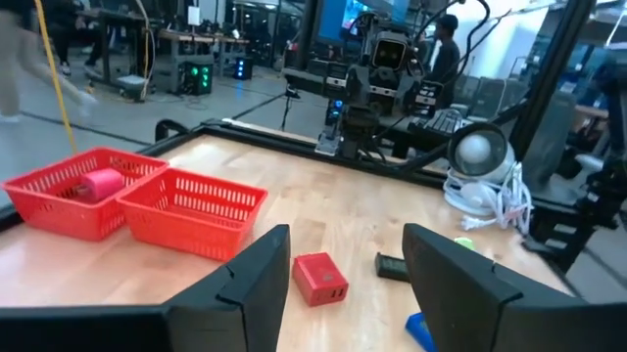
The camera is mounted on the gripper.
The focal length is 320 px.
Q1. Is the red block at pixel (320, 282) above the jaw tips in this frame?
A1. No

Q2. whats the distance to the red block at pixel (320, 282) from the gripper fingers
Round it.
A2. Around 25 cm

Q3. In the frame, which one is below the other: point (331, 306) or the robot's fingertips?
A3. Point (331, 306)

